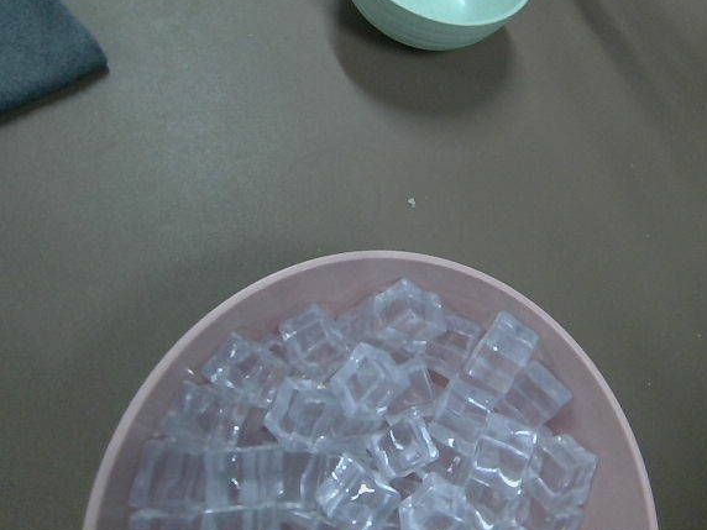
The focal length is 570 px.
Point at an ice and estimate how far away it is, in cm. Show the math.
Location: (317, 349)
Edge pixels: (297, 316), (331, 374)
Size in the image = sqrt((331 - 297)^2 + (374 - 316)^2) = 67 px
True size: about 2.8 cm
Distance from the camera = focal length * true size / size in the image = 570 * 2.8 / 67 = 23.8 cm
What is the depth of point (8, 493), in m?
0.243
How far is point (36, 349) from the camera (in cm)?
26.6
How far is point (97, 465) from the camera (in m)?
0.256
